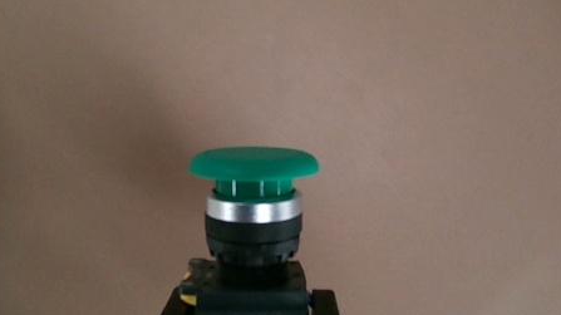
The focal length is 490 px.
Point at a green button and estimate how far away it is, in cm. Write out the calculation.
Location: (251, 173)
Edges: (192, 173), (314, 173)
Size in pixels = 314 − 192 = 122 px
Physical size ≈ 3.6 cm
Depth = focal length × physical size ÷ size in pixels = 490 × 3.6 ÷ 122 = 14.5 cm
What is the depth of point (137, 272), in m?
0.413
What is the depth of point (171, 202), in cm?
41.0
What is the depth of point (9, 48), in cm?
38.9
